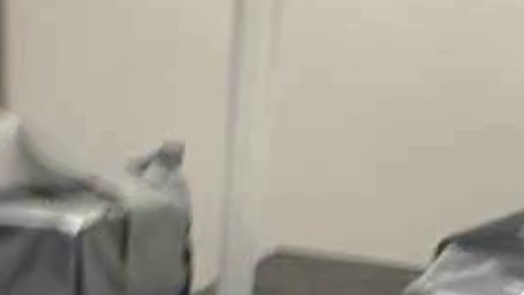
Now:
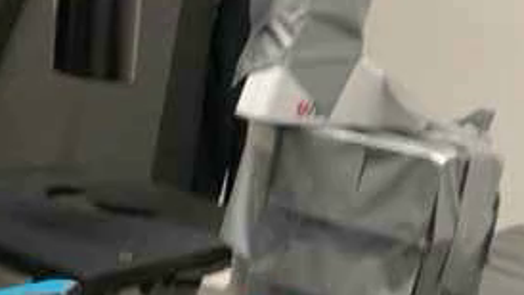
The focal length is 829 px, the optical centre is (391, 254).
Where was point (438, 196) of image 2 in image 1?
[83, 269]
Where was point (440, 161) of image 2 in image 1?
[74, 229]
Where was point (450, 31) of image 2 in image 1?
[170, 53]
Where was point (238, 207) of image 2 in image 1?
out of view
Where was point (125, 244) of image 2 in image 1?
out of view
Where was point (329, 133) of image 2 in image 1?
out of view
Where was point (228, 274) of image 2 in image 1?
out of view
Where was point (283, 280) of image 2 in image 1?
out of view
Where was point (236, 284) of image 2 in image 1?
out of view
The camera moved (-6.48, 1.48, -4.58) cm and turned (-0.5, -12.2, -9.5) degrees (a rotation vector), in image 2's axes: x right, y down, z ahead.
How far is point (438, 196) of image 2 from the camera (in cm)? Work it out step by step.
Same point in image 1: (83, 269)
Lens distortion: small
Corrected for the turn = (83, 269) rotated by (0.5, 12.2, 9.5) degrees = (273, 227)
Parallax in x = 273 - 438 = -165 px
Pixels from centre = 273 - 391 = -118 px
Depth = (focal length * move right - pixels from centre * move ahead) / parallax = (829 * (-6.48) - (-118) * (-4.58)) / (-165) = (-5371.92 - 540.44) / (-165) = -5912.36 / (-165) = 35.8 cm
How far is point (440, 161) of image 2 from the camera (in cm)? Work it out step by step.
Same point in image 1: (74, 229)
Lens distortion: small
Corrected for the turn = (74, 229) rotated by (0.5, 12.2, 9.5) degrees = (271, 188)
Parallax in x = 271 - 440 = -169 px
Pixels from centre = 271 - 391 = -120 px
Depth = (focal length * move right - pixels from centre * move ahead) / parallax = (829 * (-6.48) - (-120) * (-4.58)) / (-169) = (-5371.92 - 549.6) / (-169) = -5921.52 / (-169) = 35.0 cm
